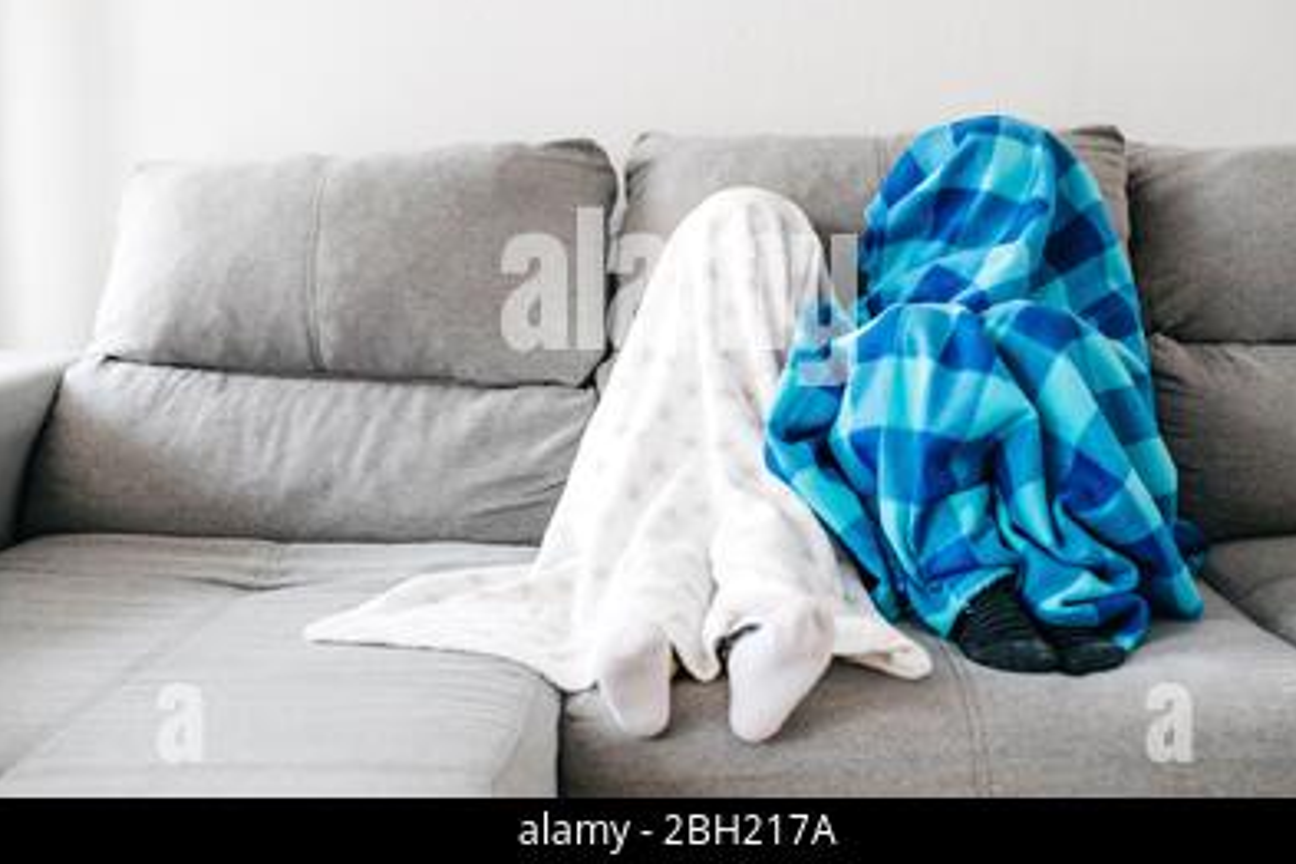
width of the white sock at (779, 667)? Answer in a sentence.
In reality, the white sock at (779, 667) is 7 cm wide.
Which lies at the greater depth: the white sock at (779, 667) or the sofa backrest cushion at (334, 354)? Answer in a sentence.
Between the white sock at (779, 667) and the sofa backrest cushion at (334, 354), the more distant from the lens is the sofa backrest cushion.
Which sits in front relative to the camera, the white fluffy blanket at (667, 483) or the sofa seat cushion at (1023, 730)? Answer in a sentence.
Comparing the white fluffy blanket at (667, 483) with the sofa seat cushion at (1023, 730), the nearer to the camera is the sofa seat cushion.
